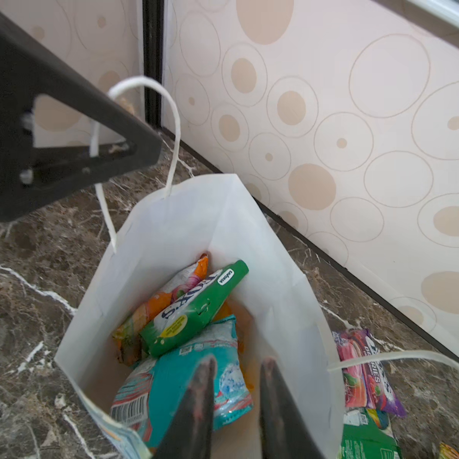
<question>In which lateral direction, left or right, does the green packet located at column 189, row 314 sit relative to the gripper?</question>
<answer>It's left for the green packet located at column 189, row 314.</answer>
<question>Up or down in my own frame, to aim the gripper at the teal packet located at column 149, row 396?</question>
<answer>Move down.</answer>
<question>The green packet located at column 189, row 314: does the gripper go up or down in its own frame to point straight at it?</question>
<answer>Move the gripper down.</answer>
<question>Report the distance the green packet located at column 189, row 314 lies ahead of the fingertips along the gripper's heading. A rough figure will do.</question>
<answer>Roughly 15cm ahead of the tips.</answer>
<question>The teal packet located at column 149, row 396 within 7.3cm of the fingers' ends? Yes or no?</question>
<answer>No.</answer>
